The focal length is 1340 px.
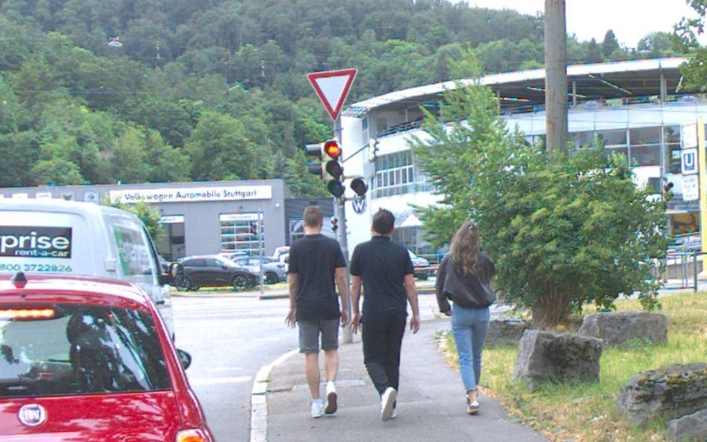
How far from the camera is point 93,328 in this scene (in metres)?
5.95

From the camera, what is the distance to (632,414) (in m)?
10.1

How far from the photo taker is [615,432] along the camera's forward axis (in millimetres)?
9976

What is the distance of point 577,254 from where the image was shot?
18.8m

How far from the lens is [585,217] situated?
19.1 meters

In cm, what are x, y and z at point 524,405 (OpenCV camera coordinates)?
(149, 154, 1161)

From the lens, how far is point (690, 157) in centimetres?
4136

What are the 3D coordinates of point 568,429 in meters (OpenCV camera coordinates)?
(1.70, 1.57, 10.42)

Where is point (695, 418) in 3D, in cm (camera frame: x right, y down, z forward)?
(241, 133, 922)

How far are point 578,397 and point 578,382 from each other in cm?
49

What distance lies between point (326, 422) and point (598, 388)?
2402 mm

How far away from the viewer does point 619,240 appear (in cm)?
1979

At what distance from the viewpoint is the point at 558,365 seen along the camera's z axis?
12.2 metres

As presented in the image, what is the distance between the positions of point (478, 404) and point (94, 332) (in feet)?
19.8

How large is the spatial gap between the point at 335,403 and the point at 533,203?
830 cm

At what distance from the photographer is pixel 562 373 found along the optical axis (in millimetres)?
12104

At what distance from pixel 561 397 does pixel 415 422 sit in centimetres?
134
